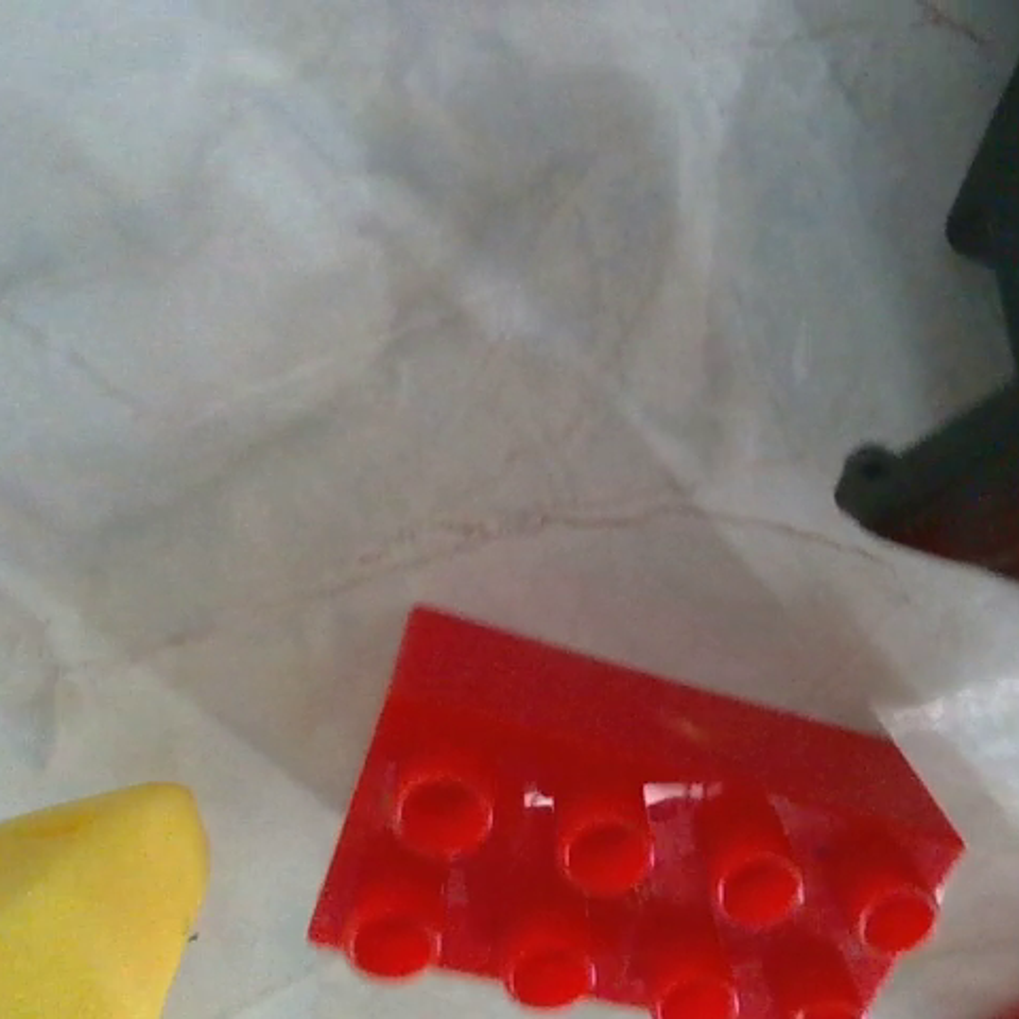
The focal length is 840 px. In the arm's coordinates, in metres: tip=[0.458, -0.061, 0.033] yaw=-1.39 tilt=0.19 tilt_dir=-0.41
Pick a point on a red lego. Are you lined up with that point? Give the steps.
Red lego: at (623, 850)
Where the gripper would land: (616, 827)
Error right in the picture ≈ 0.000 m
Error up in the picture ≈ 0.005 m, ignoring height (the point only appears below the landing spot because of the viewpoint)
Picture right, in the arm's axes = (cos(yaw), sin(yaw)) = (cos(-1.39), sin(-1.39)) = (0.180, -0.984)
Picture up, in the arm's axes = (-sin(yaw), cos(yaw)) = (0.984, 0.180)
Move = error right × picture right + error up × picture up = 0.000 × (0.180, -0.984) + 0.005 × (0.984, 0.180) = (0.005, 0.001) m
Goal = tip + move = (0.458, -0.061) + (0.005, 0.001) = (0.463, -0.060) m
Distance to move = √(0.005² + 0.001²) = 0.005 m
Lined up (within 0.02 m)? 0.005 < 0.02, so yes
